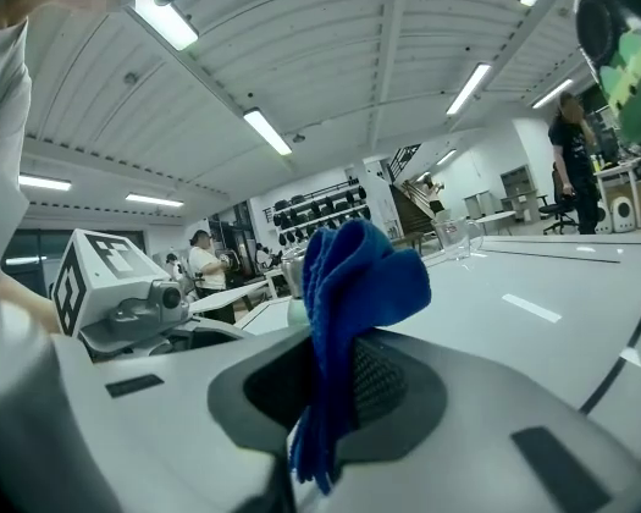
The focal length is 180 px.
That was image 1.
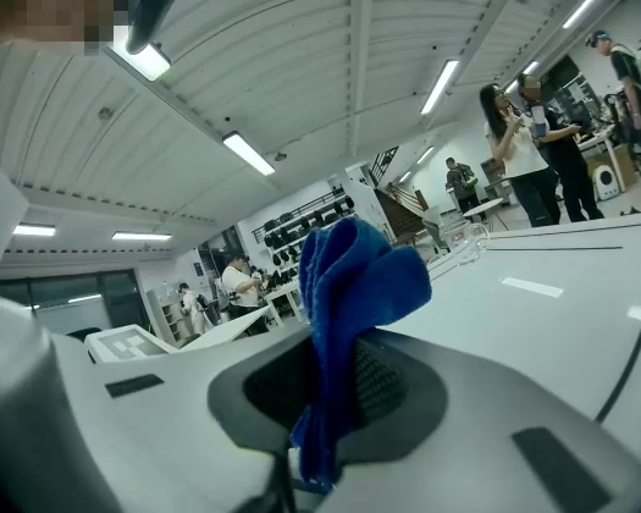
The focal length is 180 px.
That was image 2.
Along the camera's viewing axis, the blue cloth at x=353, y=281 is 0.09 m out.
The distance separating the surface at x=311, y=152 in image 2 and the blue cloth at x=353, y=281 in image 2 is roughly 3.67 m.
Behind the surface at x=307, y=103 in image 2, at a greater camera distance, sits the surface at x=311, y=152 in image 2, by 1.24 m.
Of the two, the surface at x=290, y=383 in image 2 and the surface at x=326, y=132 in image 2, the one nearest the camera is the surface at x=290, y=383 in image 2.
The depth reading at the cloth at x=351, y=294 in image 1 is 0.09 m.
